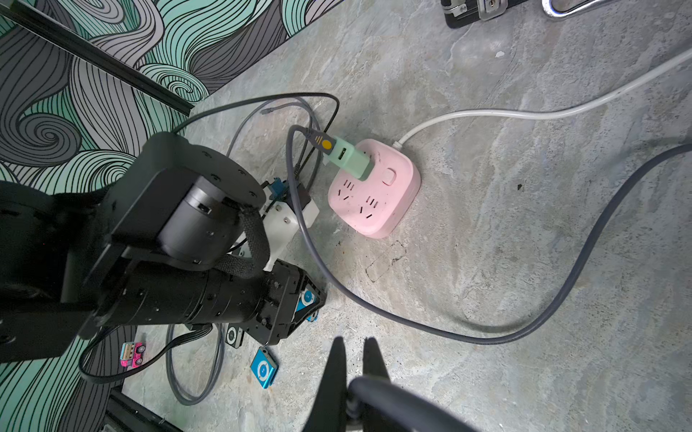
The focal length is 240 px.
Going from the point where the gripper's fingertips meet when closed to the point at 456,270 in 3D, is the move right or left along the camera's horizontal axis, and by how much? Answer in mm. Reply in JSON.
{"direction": "right", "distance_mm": 104}

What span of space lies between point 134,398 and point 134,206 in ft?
1.92

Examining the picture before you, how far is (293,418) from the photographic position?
0.29 m

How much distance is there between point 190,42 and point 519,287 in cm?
79.9

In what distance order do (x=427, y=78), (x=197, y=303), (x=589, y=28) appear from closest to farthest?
(x=197, y=303), (x=589, y=28), (x=427, y=78)

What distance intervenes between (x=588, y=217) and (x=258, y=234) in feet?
0.87

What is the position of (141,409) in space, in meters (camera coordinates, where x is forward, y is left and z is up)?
(0.466, 0.405, -0.350)

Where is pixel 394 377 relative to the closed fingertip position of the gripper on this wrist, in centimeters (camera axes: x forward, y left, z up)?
(15.0, -4.2, -10.4)

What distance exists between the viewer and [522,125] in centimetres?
24.7

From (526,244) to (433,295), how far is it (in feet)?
0.31

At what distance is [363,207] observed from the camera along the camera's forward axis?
0.28 meters

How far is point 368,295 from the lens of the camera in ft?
0.93

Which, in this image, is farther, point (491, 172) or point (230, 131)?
point (230, 131)

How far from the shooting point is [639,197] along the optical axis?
0.621 feet

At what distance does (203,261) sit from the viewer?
168 millimetres

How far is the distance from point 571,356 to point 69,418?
2.893 feet

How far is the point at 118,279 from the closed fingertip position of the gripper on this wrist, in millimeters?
153

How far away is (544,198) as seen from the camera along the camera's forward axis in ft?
0.72

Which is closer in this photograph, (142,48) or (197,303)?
(197,303)

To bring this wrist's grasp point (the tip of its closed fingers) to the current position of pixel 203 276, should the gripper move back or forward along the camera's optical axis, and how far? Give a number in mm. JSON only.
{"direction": "forward", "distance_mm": 96}

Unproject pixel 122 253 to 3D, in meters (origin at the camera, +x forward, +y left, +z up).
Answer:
(0.140, 0.133, -0.021)

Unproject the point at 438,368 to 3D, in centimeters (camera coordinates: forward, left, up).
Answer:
(22.9, -8.1, -13.6)

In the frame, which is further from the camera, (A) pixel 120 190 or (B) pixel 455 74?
(B) pixel 455 74

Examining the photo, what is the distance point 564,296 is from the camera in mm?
184

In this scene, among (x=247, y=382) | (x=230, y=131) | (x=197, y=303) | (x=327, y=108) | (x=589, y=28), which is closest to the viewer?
(x=197, y=303)

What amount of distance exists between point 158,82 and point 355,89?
658 millimetres

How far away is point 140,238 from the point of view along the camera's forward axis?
145mm
